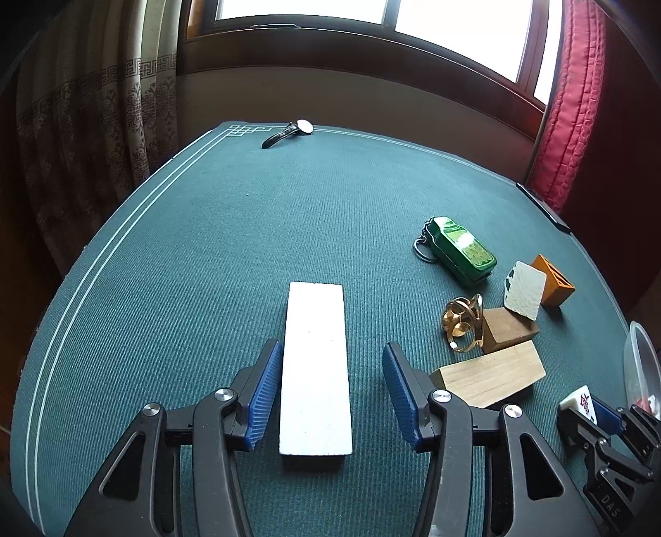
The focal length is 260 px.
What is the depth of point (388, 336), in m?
0.144
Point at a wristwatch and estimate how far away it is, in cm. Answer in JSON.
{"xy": [291, 131], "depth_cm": 33.6}
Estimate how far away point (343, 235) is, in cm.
20.1
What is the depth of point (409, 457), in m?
0.098
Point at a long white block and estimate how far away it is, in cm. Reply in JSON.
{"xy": [316, 368], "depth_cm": 10.6}
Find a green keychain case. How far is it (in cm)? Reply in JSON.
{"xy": [461, 250], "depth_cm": 17.7}
